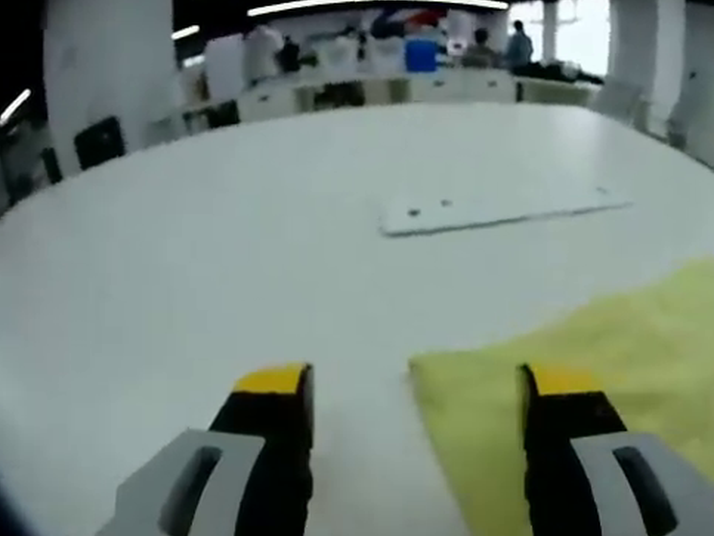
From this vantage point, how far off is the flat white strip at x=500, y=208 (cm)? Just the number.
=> 26.1
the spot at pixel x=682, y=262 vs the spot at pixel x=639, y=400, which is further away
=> spot at pixel x=682, y=262
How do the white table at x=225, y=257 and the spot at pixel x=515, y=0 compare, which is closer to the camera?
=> white table at x=225, y=257
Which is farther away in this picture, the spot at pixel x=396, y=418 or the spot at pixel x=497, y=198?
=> spot at pixel x=497, y=198
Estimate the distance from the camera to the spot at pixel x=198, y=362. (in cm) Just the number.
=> 16.7
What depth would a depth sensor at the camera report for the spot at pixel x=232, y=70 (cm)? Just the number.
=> 167.3
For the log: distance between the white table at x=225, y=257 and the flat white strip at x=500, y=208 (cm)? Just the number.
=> 24.6
